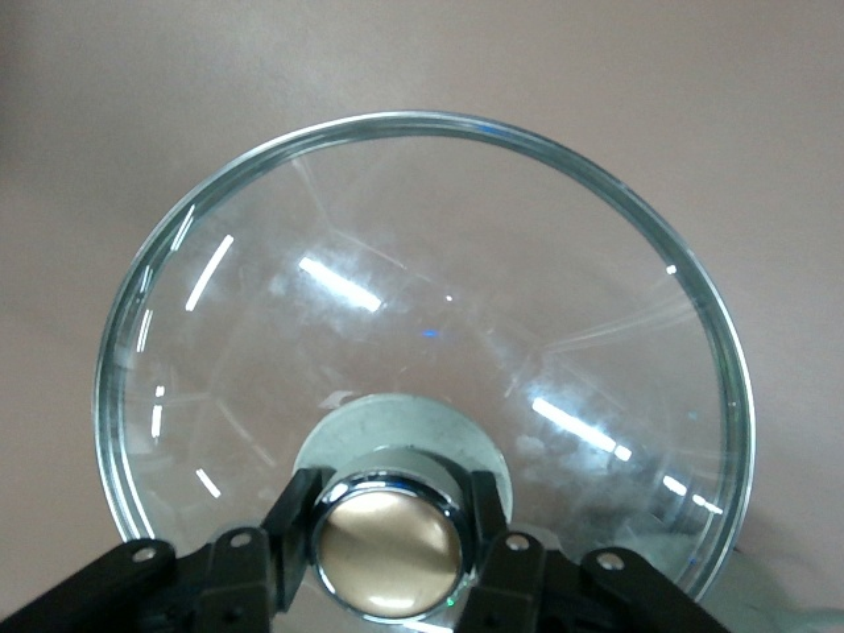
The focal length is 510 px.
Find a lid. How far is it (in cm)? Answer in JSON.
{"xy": [426, 310], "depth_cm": 30.3}
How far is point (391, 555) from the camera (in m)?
0.13
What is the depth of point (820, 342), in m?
0.41
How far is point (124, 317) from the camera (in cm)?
19.3
